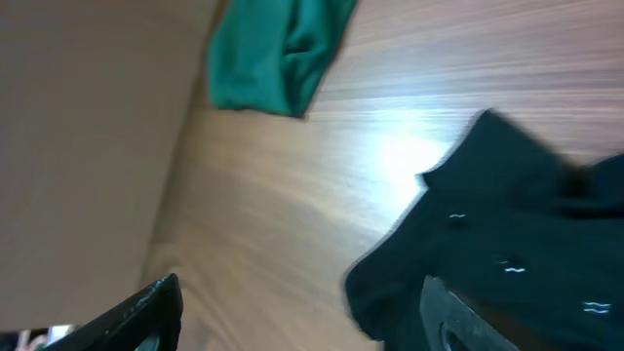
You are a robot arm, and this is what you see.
Should someone behind the camera, looking the same way, grab the dark fabric seen at (519, 213) with their right or left hand to avoid reaching across their body?
Right.
For someone behind the camera facing the same way, is the dark fabric seen at (519, 213) on their right-hand side?
Yes.
